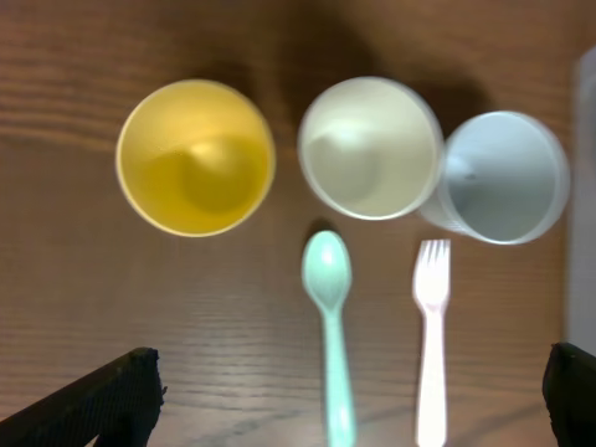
(1) How far in front of the tool tip does the yellow cup sit along the approach axis, ignoring sideways offset (centimeters)? A rough figure will do. Spell it out.
Solution: twenty centimetres
(2) Question for the scene: gripper goes 8 centimetres ahead in its facing direction — is the teal spoon still beyond it? Answer yes or no.
Solution: yes
(3) Check: the yellow cup lies to the left of the end effector? Answer yes or no.
Solution: yes
(4) is the gripper right of the teal spoon
Answer yes or no.
Solution: yes
